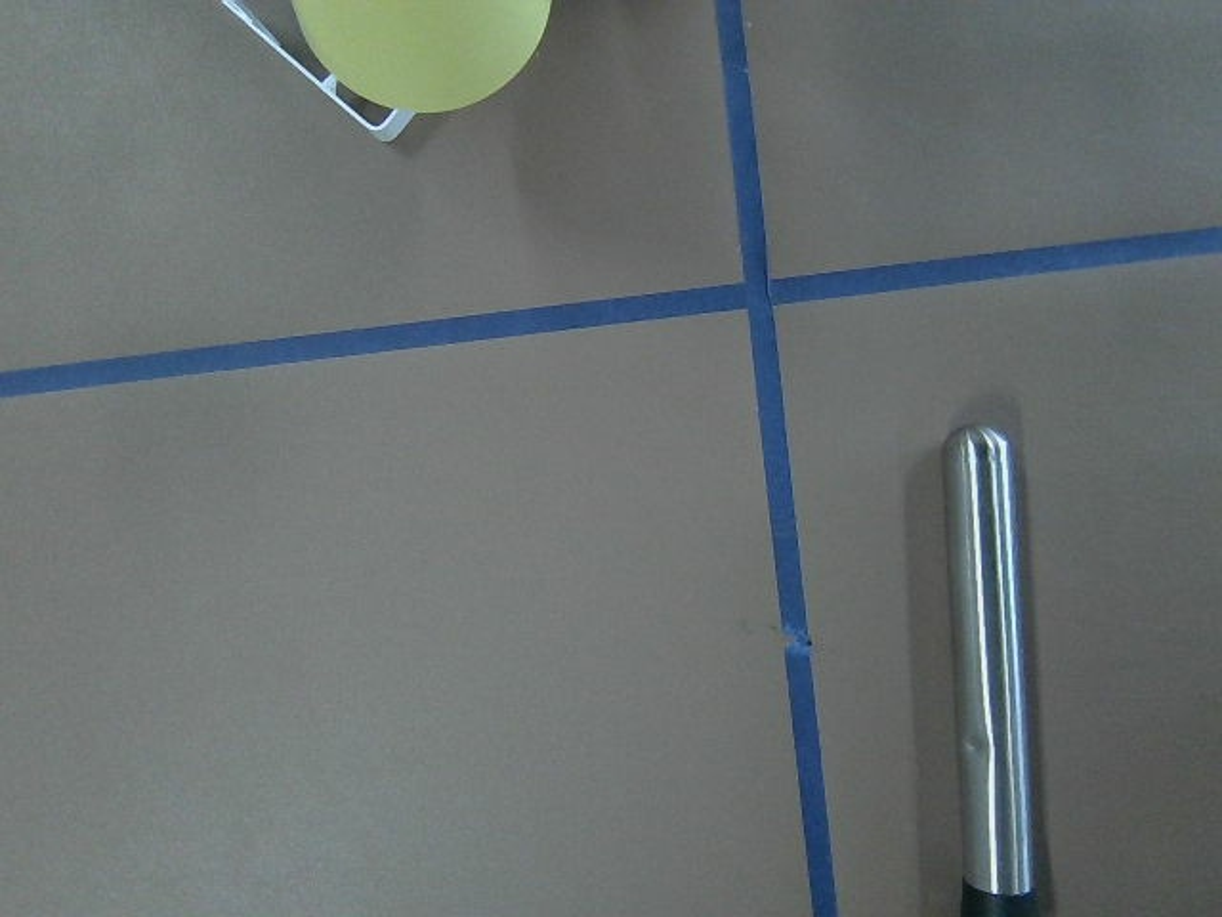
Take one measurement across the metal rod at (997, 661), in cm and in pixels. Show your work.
Physical size ≈ 2.4 cm
Edges: (955, 663), (1022, 660)
Size in the image = √((1022 - 955)² + (663 - 660)²) = 67 px
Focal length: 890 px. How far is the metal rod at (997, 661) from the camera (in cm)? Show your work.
Distance = focal length × physical size / size in the image = 890 × 2.4 / 67 = 31.9 cm
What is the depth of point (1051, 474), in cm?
34.1
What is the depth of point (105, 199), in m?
0.343
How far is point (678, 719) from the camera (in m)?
0.349
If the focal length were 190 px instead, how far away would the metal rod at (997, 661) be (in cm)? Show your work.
Distance = focal length × physical size / size in the image = 190 × 2.4 / 67 = 6.8 cm
